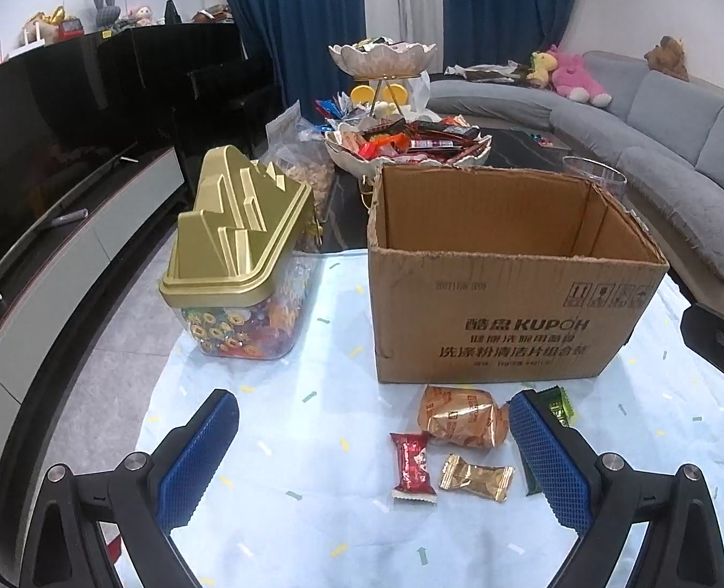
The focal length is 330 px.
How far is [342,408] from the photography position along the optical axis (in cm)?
28.6

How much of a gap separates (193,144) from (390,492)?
186.4cm

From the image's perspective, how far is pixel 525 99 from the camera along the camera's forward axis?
149.9 cm

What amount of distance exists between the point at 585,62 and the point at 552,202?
8.937ft

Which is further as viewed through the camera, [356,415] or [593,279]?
[356,415]

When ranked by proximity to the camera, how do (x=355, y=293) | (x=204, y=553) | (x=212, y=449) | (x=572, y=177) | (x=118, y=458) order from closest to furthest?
(x=212, y=449), (x=204, y=553), (x=572, y=177), (x=355, y=293), (x=118, y=458)

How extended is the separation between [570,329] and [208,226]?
0.308m

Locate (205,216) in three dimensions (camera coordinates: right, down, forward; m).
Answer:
(-0.132, -0.066, 0.252)

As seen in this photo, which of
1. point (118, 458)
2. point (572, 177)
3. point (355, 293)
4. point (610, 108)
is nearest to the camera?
point (572, 177)

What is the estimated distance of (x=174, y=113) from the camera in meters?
1.264

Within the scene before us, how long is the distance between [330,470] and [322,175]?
53.9 cm

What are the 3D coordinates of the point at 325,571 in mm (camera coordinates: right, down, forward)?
(-29, 204, 178)

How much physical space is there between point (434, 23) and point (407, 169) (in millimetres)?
2539

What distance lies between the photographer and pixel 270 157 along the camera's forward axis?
0.452 meters

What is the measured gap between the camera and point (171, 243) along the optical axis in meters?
1.377

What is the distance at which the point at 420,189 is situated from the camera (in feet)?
1.025

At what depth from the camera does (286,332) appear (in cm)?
32.9

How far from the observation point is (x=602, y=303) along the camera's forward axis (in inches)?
7.87

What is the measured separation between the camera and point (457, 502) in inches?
8.35

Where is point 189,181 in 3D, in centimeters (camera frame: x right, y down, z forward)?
(-91.4, -59.6, 150.7)

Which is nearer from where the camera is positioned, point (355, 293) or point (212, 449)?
point (212, 449)

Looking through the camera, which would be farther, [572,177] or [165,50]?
[165,50]

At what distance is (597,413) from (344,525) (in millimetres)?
252
